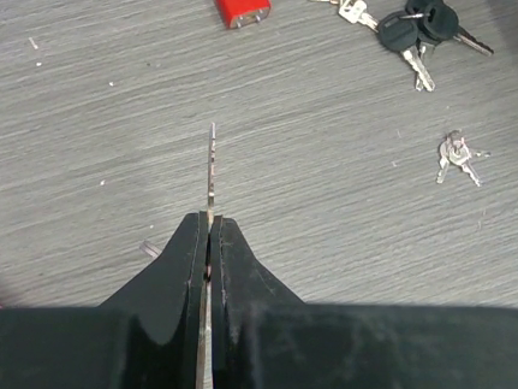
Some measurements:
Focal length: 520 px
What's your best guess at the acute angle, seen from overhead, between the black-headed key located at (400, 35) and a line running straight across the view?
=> Around 51 deg
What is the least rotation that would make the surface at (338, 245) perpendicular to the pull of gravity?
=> Around 0 deg
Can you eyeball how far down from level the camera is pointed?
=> Around 78 deg
